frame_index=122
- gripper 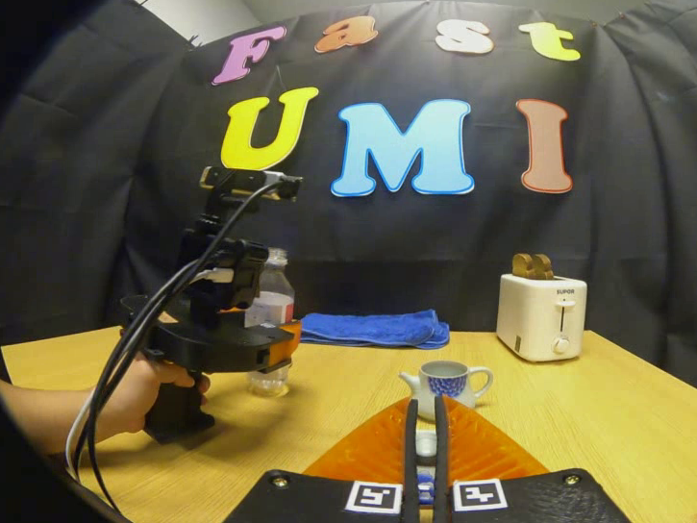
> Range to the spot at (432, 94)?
I'd say 693 millimeters.
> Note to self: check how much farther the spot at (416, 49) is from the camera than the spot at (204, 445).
Around 475 millimeters deeper.
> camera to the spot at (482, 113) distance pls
656 millimeters, roughly.
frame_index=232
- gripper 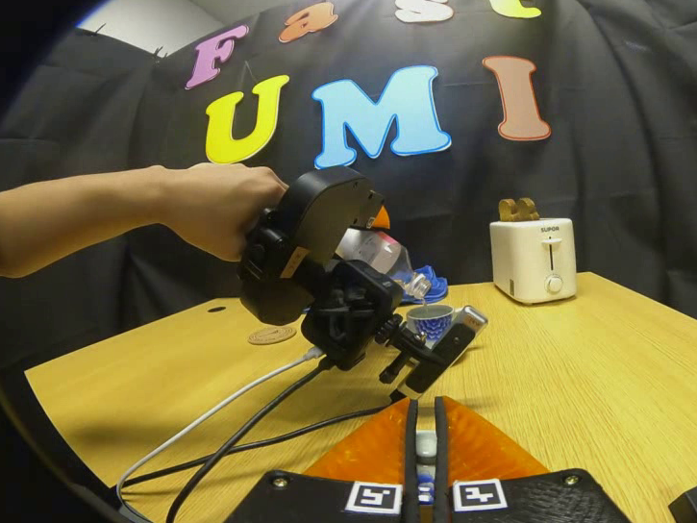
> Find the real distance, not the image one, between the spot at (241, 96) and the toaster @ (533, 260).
My estimate is 969 millimeters.
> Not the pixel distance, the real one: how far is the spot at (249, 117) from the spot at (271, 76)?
It's about 177 millimeters.
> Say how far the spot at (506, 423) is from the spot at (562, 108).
The distance is about 847 millimeters.
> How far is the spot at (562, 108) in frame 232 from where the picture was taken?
Looks like 573 millimeters.
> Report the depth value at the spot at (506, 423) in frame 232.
Around 185 millimeters.
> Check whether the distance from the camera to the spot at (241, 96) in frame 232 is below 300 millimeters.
no
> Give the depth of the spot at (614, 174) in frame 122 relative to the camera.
547 millimeters from the camera.
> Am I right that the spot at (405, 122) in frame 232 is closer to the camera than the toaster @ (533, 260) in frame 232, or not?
no
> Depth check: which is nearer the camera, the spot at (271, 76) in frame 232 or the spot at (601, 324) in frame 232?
The closer one is the spot at (601, 324) in frame 232.
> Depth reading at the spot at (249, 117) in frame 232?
798 millimeters or so.
